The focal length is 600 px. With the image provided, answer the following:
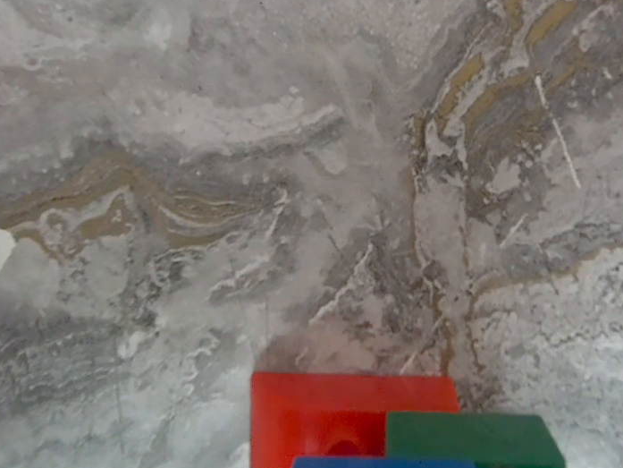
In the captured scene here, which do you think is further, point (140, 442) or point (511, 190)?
point (140, 442)

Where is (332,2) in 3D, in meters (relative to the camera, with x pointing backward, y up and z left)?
(-0.138, 0.051, -0.005)

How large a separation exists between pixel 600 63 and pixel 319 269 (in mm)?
81

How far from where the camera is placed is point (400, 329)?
145 mm

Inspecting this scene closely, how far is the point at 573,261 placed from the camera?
13.7cm

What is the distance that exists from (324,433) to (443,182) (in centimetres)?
5.8

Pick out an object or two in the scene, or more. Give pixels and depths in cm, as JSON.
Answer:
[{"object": "adjoining red brick", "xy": [332, 409], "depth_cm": 13.1}]

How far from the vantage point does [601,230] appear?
135 mm

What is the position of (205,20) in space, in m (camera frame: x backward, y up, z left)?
(-0.143, 0.048, 0.025)

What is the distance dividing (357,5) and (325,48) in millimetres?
12

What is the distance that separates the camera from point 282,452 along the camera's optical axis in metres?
0.132

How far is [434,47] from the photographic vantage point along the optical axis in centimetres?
13.5

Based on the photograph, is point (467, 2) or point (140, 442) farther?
point (140, 442)

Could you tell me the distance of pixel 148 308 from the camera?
0.153m

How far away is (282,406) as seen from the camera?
0.439 feet

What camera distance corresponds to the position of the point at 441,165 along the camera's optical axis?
13.8 centimetres

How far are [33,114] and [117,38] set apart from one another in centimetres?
2.7
